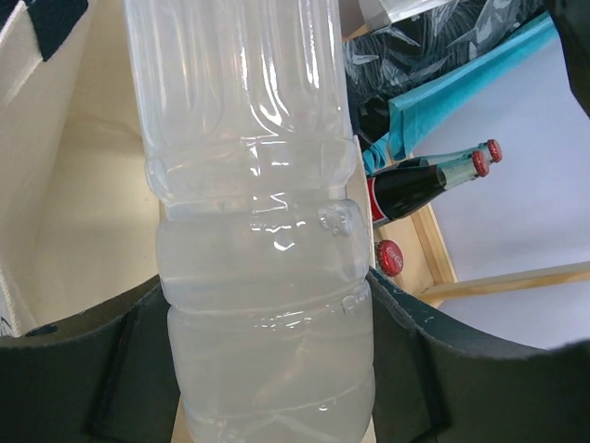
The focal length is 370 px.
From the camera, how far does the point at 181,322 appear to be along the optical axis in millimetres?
94

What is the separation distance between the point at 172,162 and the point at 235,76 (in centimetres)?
2.5

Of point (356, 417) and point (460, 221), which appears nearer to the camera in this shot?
point (356, 417)

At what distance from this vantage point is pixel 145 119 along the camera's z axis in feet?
0.298

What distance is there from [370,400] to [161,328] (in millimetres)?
63

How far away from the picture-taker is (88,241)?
0.351 m

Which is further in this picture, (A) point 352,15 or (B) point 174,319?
(A) point 352,15

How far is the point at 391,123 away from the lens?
0.484 m

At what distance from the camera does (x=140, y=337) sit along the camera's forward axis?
9.0 cm

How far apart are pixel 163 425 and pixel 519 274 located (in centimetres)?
66.6

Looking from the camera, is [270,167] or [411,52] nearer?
[270,167]

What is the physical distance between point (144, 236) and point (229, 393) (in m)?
0.339

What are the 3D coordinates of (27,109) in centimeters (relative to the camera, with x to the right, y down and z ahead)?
(-11.8, -5.0, 15.9)

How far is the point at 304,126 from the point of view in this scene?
0.090 meters

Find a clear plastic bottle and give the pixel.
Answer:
(257, 278)

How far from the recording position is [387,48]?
1.365 ft

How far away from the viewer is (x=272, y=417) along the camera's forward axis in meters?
0.087

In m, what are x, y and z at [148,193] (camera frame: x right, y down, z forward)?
(-0.165, -0.031, 0.407)
